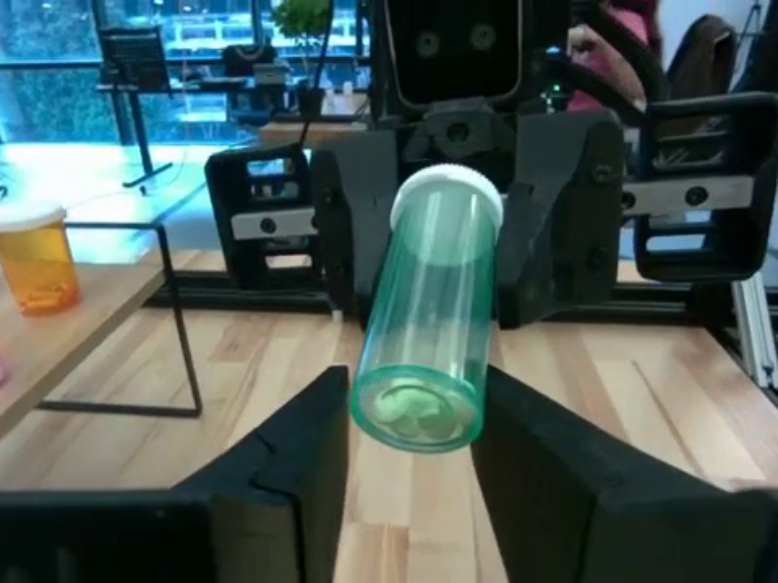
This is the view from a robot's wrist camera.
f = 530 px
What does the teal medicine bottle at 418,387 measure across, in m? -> I'd say 0.022m.
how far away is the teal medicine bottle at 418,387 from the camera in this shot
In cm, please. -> That's 8.8cm.
